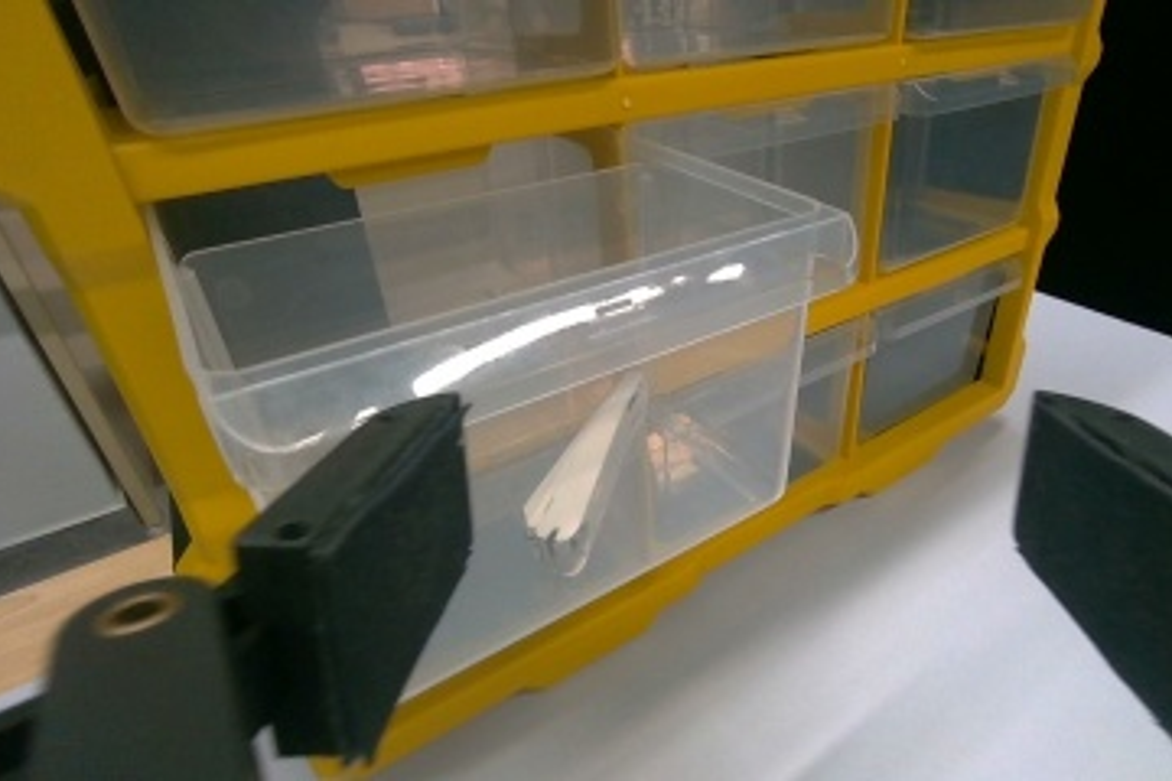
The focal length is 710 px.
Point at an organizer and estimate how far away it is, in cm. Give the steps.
Position in the image: (216, 63)
Endpoints: (105, 66), (610, 66)
Apparent span = 610 - 105 = 505 px
Physical span: about 11.2 cm
Depth = focal length * physical span / apparent span = 710 * 11.2 / 505 = 15.7 cm
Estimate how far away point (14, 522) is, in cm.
111.9
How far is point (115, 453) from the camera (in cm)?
117.3
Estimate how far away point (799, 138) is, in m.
0.242
